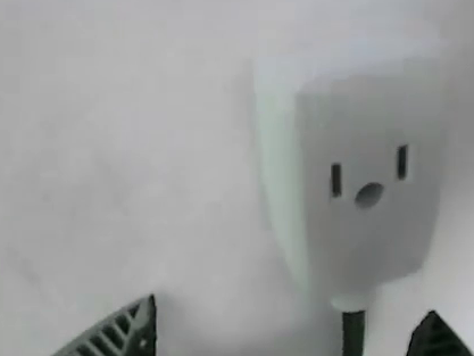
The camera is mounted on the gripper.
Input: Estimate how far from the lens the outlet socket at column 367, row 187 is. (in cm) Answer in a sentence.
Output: The camera is 11.6 centimetres from the outlet socket at column 367, row 187.
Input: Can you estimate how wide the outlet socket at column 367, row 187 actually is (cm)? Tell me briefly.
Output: 4.0 centimetres, roughly.
